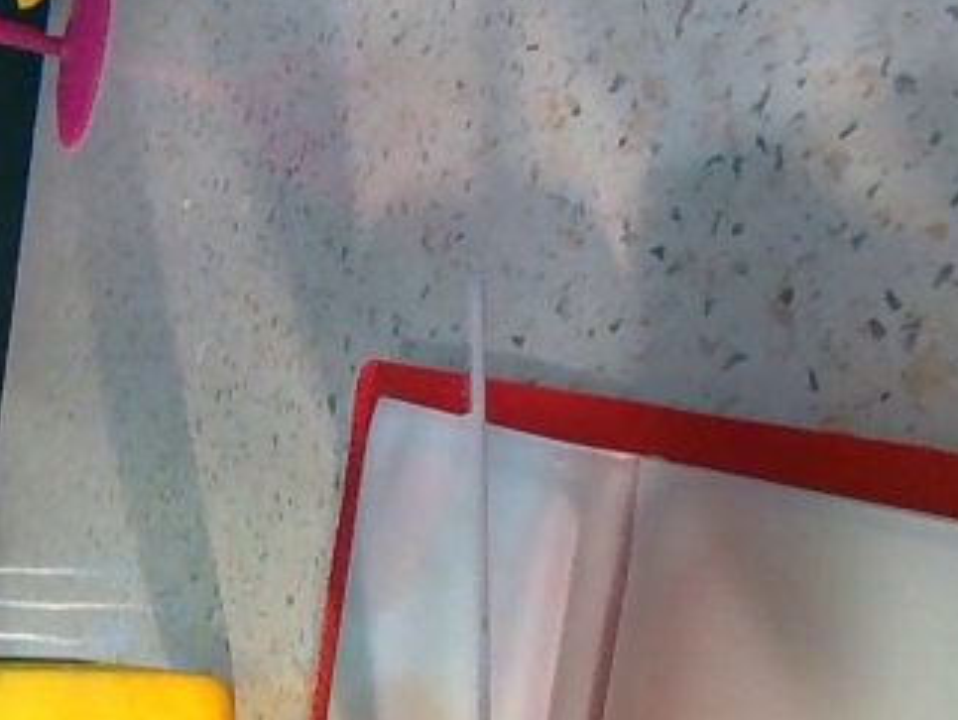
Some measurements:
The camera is 9cm above the table.
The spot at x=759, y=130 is 0cm above the table.
